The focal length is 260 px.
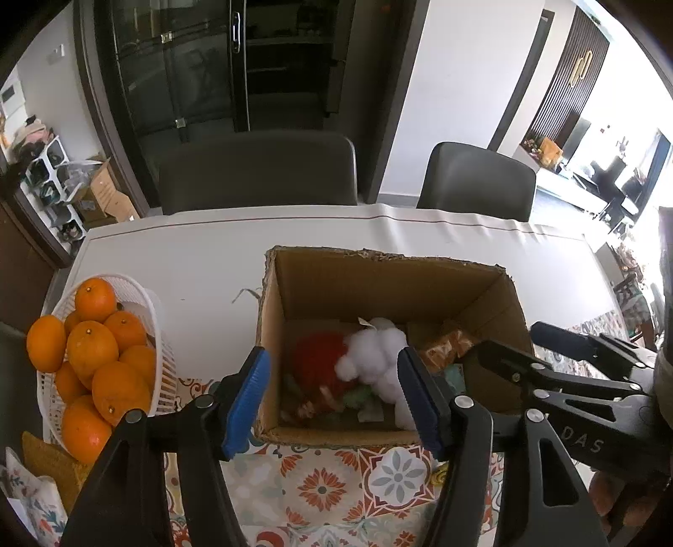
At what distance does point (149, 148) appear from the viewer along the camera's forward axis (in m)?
1.032

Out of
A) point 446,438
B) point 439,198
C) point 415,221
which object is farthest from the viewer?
point 439,198

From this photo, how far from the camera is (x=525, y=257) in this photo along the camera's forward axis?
45.9cm

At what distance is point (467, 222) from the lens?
1.574 feet

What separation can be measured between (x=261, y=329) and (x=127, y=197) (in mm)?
1633

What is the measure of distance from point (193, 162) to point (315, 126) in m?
1.980

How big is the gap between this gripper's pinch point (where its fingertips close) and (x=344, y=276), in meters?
0.116

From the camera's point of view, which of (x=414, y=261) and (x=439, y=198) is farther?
(x=439, y=198)

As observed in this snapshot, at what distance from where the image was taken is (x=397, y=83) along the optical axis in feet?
2.852

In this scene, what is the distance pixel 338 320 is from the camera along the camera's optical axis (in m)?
0.326

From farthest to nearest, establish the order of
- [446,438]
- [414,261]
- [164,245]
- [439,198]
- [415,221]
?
[439,198]
[415,221]
[164,245]
[414,261]
[446,438]

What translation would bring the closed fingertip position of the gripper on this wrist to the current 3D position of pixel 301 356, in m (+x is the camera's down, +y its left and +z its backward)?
(0.036, 0.032, -0.125)

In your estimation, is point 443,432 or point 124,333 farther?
point 124,333

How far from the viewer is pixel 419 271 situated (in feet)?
0.752

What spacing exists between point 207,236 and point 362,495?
44.7 cm

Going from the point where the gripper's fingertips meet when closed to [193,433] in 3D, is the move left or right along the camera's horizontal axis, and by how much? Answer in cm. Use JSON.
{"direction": "left", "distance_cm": 4.3}

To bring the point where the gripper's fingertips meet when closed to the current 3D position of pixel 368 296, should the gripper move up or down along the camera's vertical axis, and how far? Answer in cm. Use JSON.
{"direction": "up", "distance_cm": 2.4}

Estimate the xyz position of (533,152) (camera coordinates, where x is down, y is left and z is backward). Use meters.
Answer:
(-1.278, -1.920, -1.672)

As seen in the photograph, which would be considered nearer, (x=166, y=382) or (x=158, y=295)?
(x=166, y=382)

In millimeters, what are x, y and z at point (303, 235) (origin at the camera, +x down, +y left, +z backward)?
(-83, 48, -414)

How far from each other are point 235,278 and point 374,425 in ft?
0.896

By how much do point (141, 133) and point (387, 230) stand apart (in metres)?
1.454

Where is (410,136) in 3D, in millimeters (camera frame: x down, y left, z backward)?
(-771, -397, -1132)

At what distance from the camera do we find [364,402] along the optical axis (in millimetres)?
252

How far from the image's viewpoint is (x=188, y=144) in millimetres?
359

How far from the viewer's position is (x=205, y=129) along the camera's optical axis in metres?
1.050

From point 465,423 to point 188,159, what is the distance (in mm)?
498
